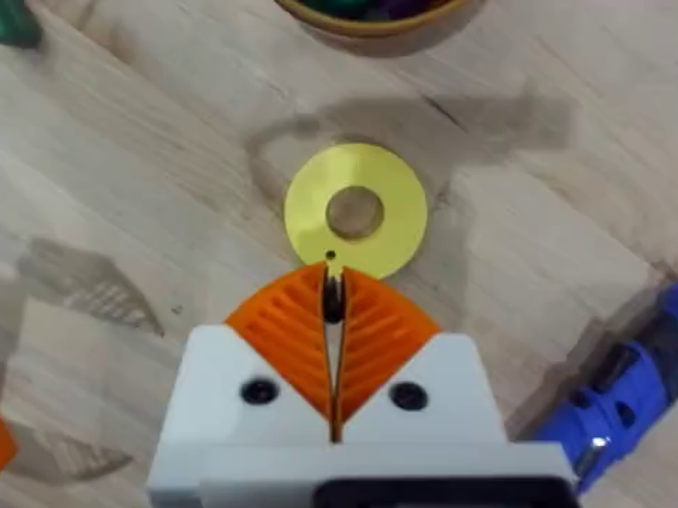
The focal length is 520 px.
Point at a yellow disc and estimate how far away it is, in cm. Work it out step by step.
Position in the image: (358, 164)
Edges: (285, 199), (425, 217)
Span in the image = sqrt((425 - 285)^2 + (217 - 199)^2) = 141 px
Physical span ≈ 8.6 cm
Distance from the camera = focal length * physical span / span in the image = 520 * 8.6 / 141 = 31.7 cm
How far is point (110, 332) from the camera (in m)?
0.35
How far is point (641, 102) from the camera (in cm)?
31.1
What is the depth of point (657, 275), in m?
0.34
